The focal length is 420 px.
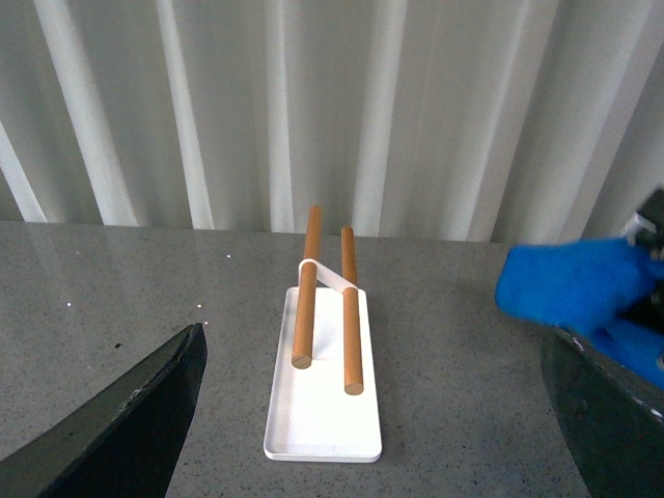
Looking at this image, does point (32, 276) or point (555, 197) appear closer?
point (32, 276)

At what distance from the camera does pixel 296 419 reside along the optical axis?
0.40 meters

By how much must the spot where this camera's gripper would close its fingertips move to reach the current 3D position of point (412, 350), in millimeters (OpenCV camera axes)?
(86, 91, 390)

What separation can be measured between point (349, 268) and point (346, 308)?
72 mm

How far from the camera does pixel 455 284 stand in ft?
2.02

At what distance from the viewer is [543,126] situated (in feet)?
2.11

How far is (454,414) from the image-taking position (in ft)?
1.36

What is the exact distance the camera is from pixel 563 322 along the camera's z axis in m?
0.33

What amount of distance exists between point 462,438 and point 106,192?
2.128 feet

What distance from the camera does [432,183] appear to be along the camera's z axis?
2.307 ft

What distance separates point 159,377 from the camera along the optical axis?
0.256 ft

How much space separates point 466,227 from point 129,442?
0.70m

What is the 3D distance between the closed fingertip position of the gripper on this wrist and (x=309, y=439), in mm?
318

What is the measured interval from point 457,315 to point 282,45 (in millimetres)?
429

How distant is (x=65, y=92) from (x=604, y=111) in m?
0.77

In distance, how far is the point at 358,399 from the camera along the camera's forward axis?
1.381 feet

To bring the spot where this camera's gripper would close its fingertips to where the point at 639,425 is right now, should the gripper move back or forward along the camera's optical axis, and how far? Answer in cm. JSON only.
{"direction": "back", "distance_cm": 3.1}

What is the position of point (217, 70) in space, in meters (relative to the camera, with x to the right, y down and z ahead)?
(-0.164, -0.265, 0.590)

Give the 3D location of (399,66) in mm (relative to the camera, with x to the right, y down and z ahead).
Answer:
(93, -259, 566)

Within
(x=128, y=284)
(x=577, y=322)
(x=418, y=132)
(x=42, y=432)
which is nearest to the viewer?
(x=577, y=322)

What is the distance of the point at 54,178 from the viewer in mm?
706

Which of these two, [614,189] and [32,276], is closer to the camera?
[32,276]

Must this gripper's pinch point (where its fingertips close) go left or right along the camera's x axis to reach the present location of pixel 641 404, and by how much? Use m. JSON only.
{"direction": "right", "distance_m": 0.045}

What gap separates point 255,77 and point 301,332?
0.45m

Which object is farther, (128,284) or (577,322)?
(128,284)

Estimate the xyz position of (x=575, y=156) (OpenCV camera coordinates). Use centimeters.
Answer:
(37.4, -15.3, 63.2)

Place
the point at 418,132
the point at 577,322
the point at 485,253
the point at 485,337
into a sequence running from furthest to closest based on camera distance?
the point at 485,253, the point at 418,132, the point at 485,337, the point at 577,322
